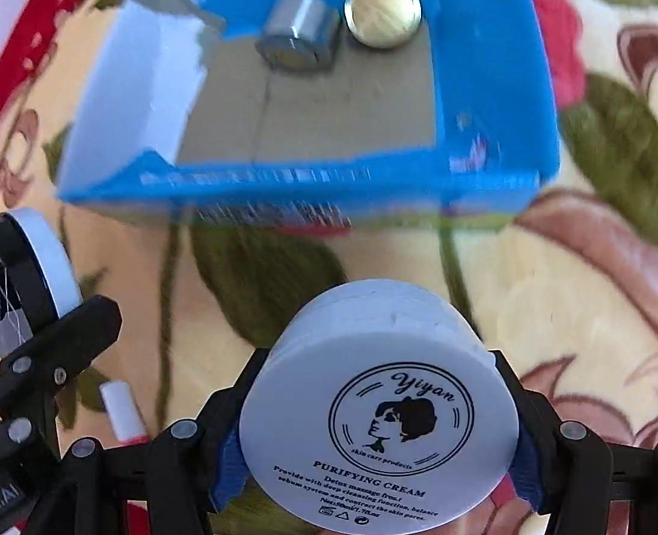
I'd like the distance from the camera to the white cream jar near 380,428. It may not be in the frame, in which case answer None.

82 millimetres

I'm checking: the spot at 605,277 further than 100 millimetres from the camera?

yep

